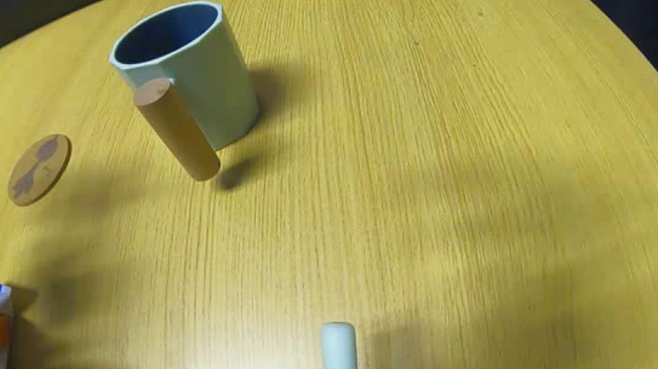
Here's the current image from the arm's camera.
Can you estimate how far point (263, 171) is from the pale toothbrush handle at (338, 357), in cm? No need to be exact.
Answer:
roughly 17cm
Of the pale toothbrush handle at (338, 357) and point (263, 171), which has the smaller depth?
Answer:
Pretty sure it's the pale toothbrush handle at (338, 357).
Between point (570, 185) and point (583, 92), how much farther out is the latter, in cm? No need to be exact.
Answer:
By about 5cm.
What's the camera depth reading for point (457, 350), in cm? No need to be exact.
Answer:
The camera is 19cm from point (457, 350).
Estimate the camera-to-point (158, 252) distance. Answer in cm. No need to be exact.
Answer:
24cm, roughly.
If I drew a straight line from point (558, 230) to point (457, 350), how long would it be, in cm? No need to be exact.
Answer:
Roughly 11cm.
